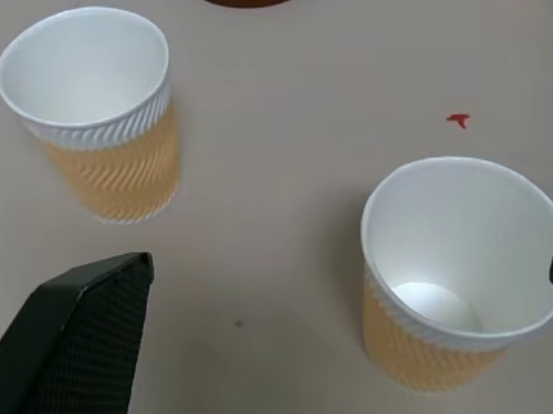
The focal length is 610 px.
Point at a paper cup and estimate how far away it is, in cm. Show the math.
Position in the image: (84, 78)
Edge pixels: (46, 18), (175, 189)
Span in pixels = sqrt((175 - 46)^2 + (189 - 18)^2) = 214 px
Physical span ≈ 10.0 cm
Distance = focal length * physical span / span in pixels = 610 * 10.0 / 214 = 28.5 cm
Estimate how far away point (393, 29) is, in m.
0.387
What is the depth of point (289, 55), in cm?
37.7
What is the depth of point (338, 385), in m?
0.268
